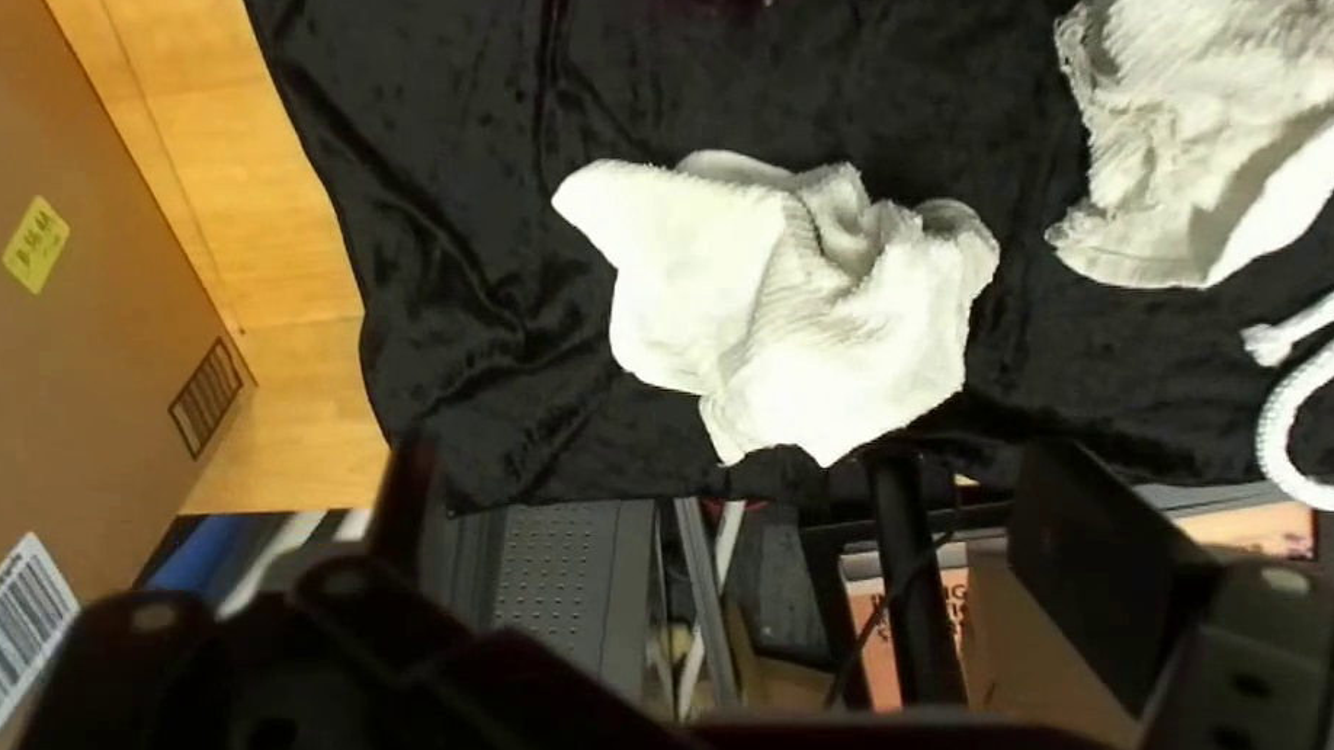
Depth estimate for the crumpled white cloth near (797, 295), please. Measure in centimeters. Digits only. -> 51.5
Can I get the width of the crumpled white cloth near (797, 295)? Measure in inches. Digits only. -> 7.3
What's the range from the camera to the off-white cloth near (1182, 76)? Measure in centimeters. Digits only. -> 42.2
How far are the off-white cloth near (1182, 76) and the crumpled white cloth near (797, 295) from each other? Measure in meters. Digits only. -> 0.180
